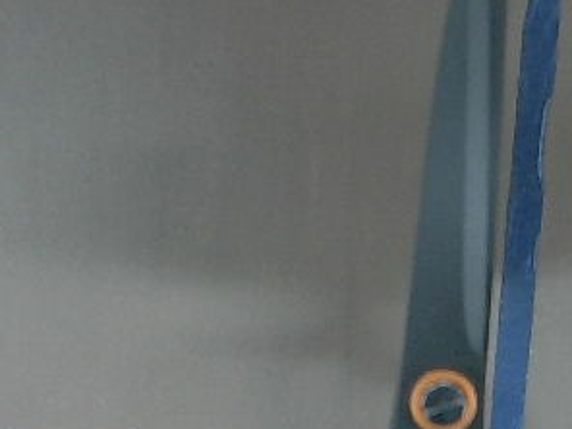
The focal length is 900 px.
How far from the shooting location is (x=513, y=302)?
0.870 feet

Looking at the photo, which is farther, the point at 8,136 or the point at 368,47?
the point at 8,136

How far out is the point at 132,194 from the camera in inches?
11.04

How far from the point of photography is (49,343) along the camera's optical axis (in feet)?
0.954

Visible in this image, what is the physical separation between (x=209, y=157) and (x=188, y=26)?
3.9 centimetres

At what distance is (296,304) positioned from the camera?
0.911 feet

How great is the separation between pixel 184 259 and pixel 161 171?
0.028 m

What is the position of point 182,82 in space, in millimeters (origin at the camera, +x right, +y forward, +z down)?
(-31, 273, -40)

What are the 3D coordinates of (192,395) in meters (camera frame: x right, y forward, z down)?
(-0.029, 0.287, 0.057)

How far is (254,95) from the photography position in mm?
271

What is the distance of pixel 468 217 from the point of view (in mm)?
164

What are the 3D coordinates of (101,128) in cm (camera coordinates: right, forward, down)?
(-5.6, 27.9, -2.6)

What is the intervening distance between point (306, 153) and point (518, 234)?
68 mm

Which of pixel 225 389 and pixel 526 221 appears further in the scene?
pixel 225 389

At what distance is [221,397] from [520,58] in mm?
139

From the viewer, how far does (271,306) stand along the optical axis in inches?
10.98

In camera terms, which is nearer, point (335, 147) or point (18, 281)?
point (335, 147)

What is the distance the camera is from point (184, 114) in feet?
0.901

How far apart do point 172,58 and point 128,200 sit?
0.149 ft

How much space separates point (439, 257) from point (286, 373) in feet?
0.419

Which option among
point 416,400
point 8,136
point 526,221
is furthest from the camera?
point 8,136

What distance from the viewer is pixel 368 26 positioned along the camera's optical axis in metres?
0.262

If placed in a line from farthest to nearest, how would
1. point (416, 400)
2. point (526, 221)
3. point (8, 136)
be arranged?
1. point (8, 136)
2. point (526, 221)
3. point (416, 400)
